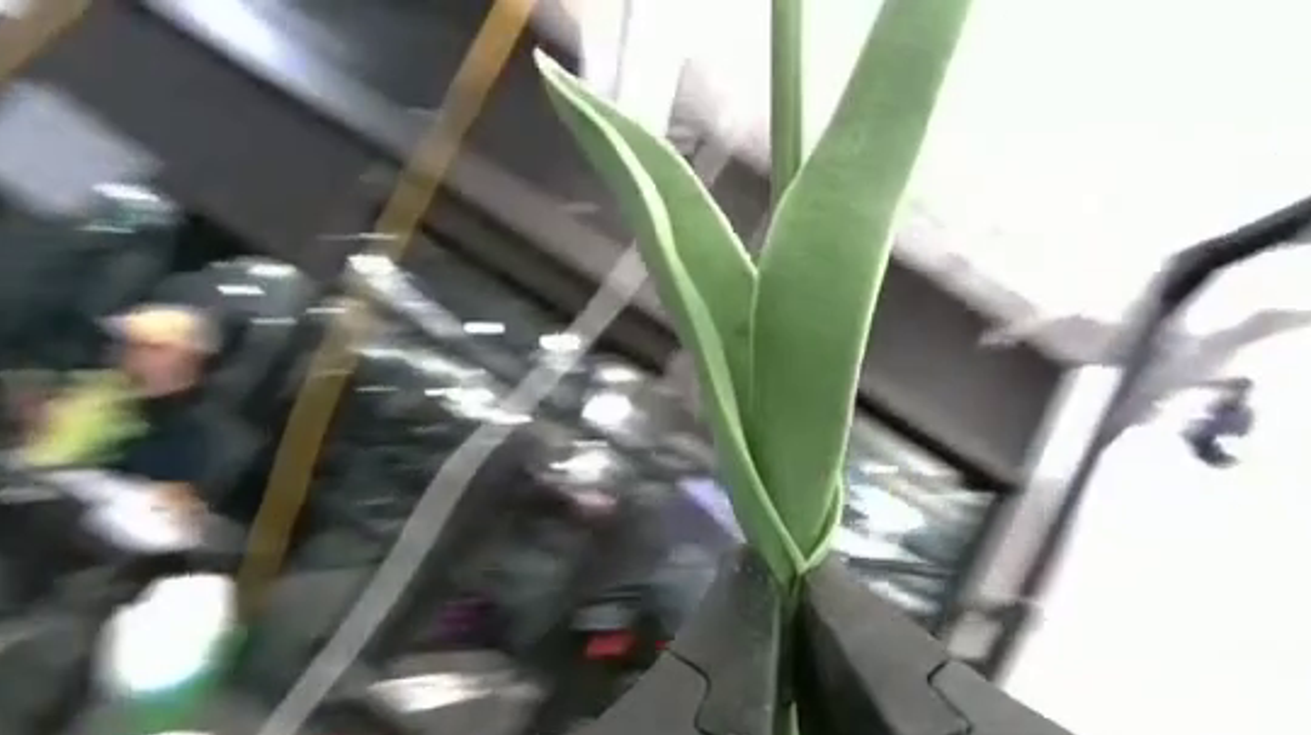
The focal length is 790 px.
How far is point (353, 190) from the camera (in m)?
3.303
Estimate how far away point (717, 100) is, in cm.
307.3
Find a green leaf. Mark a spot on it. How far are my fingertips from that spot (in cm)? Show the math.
Where the fingertips would meet: at (774, 581), depth ≈ 11.0 cm
Green leaf: at (831, 231), depth ≈ 10.3 cm
Ahead = object depth − fingertip depth = 10.3 − 11.0 = -0.7 cm
Right of the fingertips ≈ 0.7 cm
Down from the fingertips ≈ -4.7 cm
Distance = √(ahead² + right² + down²) = √((-0.7)² + 0.7² + (-4.7)²) = 4.8 cm
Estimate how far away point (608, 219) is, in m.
3.517
